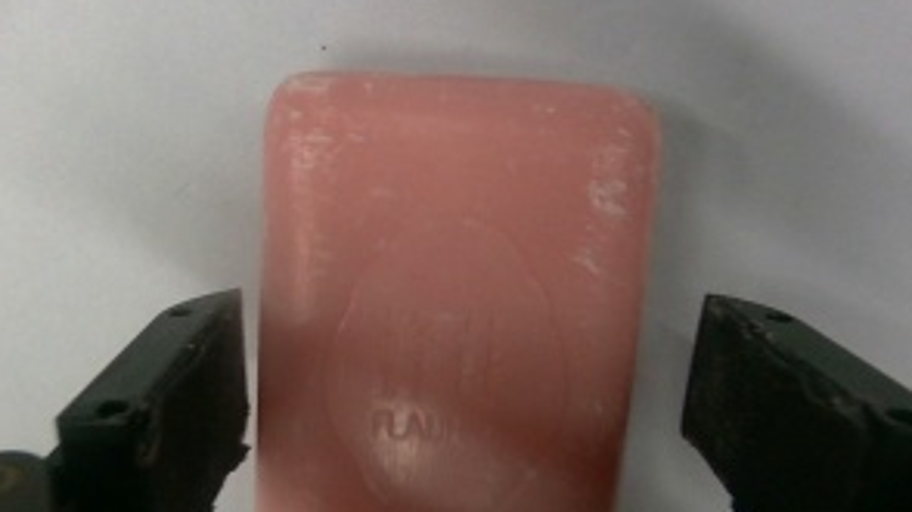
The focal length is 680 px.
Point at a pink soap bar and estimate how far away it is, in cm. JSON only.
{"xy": [460, 190], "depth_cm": 8.6}
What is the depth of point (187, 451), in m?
0.075
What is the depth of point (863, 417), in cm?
6.6
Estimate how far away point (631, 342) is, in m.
0.091
